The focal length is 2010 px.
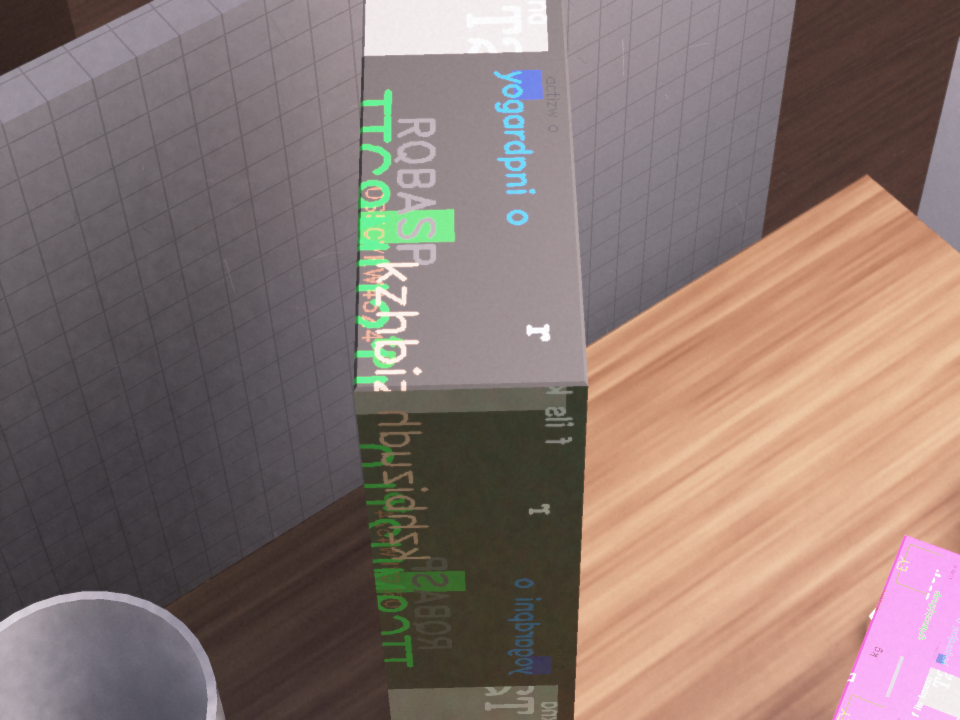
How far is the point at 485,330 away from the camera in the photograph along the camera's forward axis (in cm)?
47.4

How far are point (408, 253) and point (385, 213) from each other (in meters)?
0.014

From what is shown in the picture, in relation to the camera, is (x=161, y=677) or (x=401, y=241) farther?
(x=161, y=677)

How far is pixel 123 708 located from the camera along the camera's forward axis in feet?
2.394

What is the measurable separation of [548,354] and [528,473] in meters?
0.038

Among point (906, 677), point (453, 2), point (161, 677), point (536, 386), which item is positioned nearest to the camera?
point (536, 386)

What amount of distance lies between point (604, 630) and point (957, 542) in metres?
0.146

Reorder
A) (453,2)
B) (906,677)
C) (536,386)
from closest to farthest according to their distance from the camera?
(536,386), (453,2), (906,677)

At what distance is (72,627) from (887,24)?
5.563 feet

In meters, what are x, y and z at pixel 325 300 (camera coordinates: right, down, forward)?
(-0.065, -0.025, 0.839)

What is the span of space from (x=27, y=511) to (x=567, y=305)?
0.393 metres

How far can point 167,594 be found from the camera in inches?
35.98

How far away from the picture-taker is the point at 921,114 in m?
2.121

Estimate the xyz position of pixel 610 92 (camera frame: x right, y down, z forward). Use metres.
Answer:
(0.056, -0.116, 0.868)

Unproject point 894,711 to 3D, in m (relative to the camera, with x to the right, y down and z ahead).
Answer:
(0.127, 0.108, 0.615)

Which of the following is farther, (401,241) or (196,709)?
(196,709)

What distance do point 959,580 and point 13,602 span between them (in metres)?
0.404

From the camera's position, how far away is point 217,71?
70.6 cm

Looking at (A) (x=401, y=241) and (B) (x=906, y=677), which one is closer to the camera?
(A) (x=401, y=241)

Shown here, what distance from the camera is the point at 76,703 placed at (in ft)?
2.358

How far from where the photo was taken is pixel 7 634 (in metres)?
0.664

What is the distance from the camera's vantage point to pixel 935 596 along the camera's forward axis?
0.639 meters

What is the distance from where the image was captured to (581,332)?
473 millimetres
